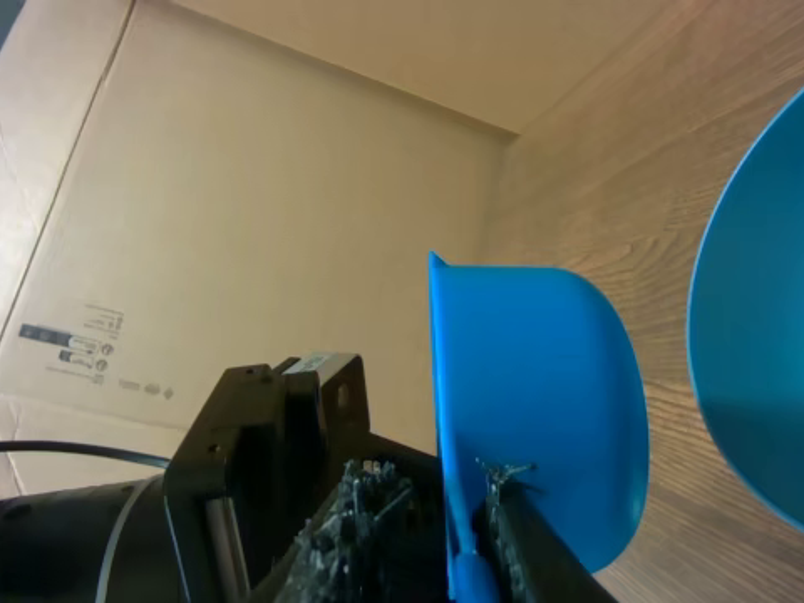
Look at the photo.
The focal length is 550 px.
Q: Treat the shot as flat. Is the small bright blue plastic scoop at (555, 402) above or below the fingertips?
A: above
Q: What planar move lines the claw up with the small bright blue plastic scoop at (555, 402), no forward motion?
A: 2.3 cm to the right; 0.5 cm up
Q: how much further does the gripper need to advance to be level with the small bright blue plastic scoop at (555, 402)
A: 2.1 cm
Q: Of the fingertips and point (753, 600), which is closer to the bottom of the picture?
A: point (753, 600)
